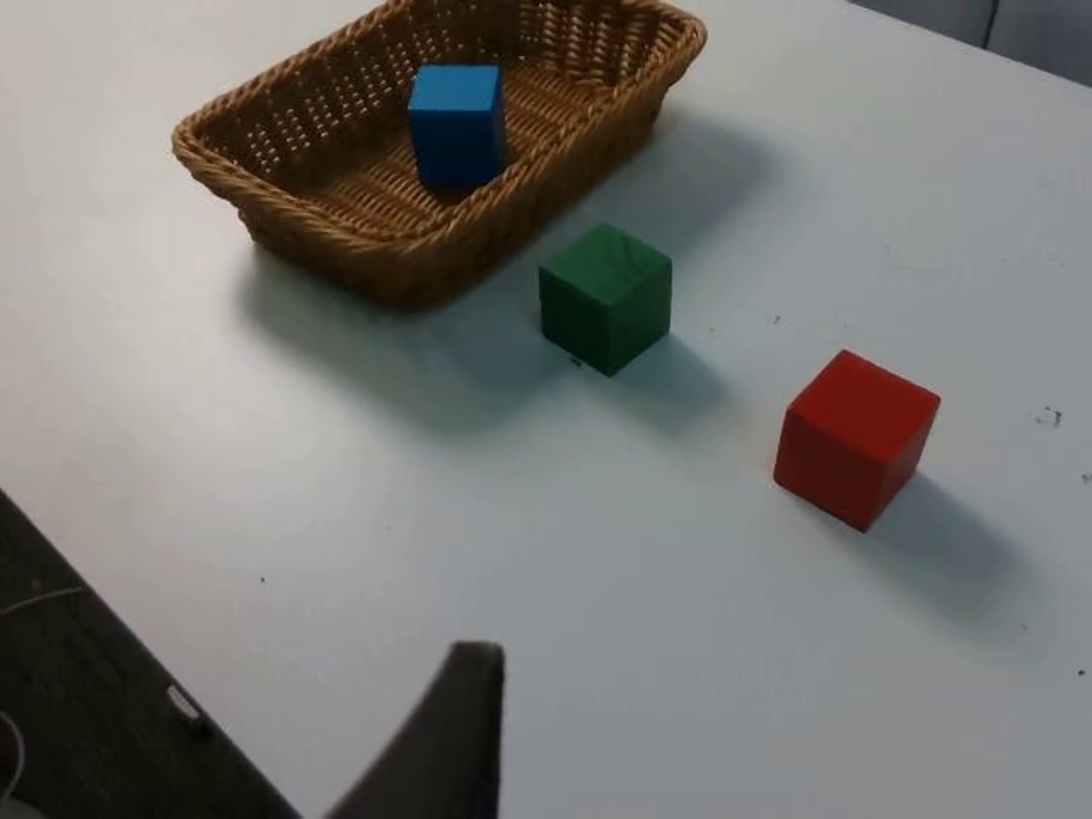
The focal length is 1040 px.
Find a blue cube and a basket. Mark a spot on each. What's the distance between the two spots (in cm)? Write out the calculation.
Blue cube: at (456, 125), depth ≈ 60.6 cm
Basket: at (343, 238), depth ≈ 52.0 cm
Gap across the image ≈ 9.5 cm
Depth gap = 60.6 - 52.0 = 8.6 cm
Distance = sqrt(gap across the image^2 + depth gap^2) = sqrt(9.5^2 + 8.6^2) = 12.8 cm
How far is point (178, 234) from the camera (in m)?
0.638
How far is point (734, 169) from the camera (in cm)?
66.5
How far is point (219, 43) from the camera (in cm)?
78.9
